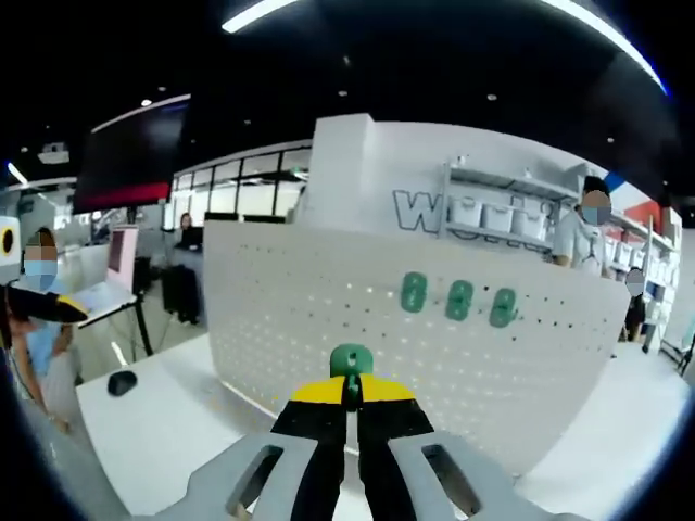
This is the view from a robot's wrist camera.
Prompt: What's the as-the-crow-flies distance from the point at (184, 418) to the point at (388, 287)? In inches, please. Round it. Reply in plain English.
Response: Somewhere around 18 in.

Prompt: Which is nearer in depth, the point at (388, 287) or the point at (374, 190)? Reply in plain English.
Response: The point at (388, 287) is nearer.

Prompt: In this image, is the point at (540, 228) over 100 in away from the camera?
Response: no

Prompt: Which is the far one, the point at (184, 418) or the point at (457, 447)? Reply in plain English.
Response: The point at (184, 418), by depth.

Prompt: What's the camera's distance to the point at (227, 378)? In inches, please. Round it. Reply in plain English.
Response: Maybe 17 in.

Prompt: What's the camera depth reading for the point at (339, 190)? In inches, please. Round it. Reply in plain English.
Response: I'd say 103 in.

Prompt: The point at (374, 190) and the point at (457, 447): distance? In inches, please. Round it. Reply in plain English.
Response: The distance is about 113 in.

